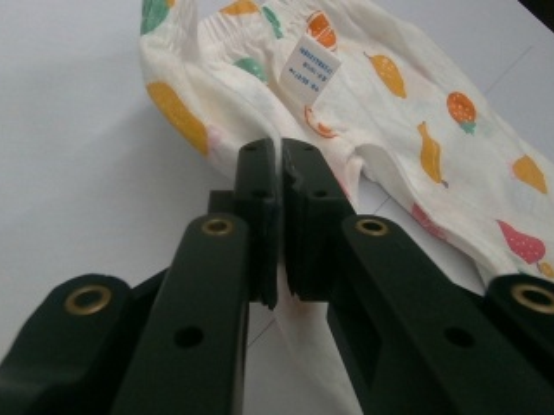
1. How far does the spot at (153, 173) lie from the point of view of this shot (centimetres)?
Depth: 15.5 cm.
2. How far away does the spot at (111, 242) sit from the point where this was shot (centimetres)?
Close to 13.6 cm.
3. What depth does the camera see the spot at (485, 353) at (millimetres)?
53 mm.
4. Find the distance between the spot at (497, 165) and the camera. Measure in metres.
That's 0.260 m.
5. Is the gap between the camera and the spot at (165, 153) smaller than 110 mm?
No.
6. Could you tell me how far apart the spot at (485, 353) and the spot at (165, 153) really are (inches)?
5.5 in or so.
